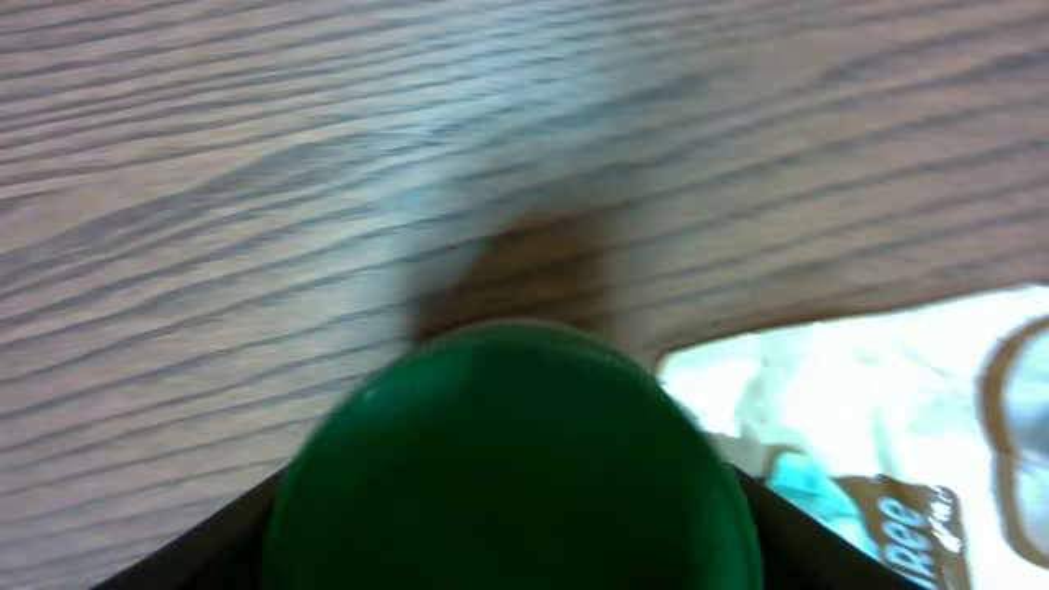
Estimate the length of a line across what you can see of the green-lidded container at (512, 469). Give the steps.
Actual span: about 5.6 cm
Edges: (299, 456), (717, 456)
Apparent span = 717 - 299 = 418 px
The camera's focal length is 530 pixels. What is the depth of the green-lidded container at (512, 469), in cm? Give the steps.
Distance = focal length * actual span / apparent span = 530 * 5.6 / 418 = 7.1 cm
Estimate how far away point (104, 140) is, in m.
0.143
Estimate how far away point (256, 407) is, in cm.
15.8
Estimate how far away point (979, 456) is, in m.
0.137
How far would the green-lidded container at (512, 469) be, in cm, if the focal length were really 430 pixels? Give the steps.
Distance = focal length * actual span / apparent span = 430 * 5.6 / 418 = 5.8 cm
